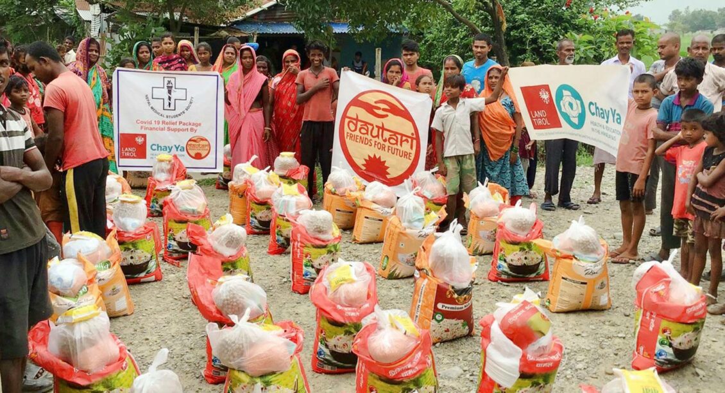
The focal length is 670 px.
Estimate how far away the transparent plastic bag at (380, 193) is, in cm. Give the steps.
Edges: (365, 188), (396, 201)
Real span ≈ 29.5 cm
Span in pixels = √((396 − 365)² + (201 − 188)²) = 34 px
Distance from the camera = focal length × real span / span in pixels = 670 × 29.5 / 34 = 581.3 cm
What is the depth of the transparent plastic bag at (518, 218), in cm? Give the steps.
Edges: (499, 218), (537, 218)
Real span ≈ 26.9 cm
Span in pixels = 537 − 499 = 38 px
Distance from the camera = focal length × real span / span in pixels = 670 × 26.9 / 38 = 474.3 cm
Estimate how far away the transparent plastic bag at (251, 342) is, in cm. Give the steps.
Edges: (207, 323), (286, 370)
Real span ≈ 39.1 cm
Span in pixels = √((286 − 207)² + (370 − 323)²) = 92 px
Distance from the camera = focal length × real span / span in pixels = 670 × 39.1 / 92 = 284.8 cm
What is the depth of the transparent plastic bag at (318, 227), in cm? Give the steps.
Edges: (296, 223), (334, 223)
Real span ≈ 25.9 cm
Span in pixels = 334 − 296 = 38 px
Distance from the camera = focal length × real span / span in pixels = 670 × 25.9 / 38 = 456.7 cm
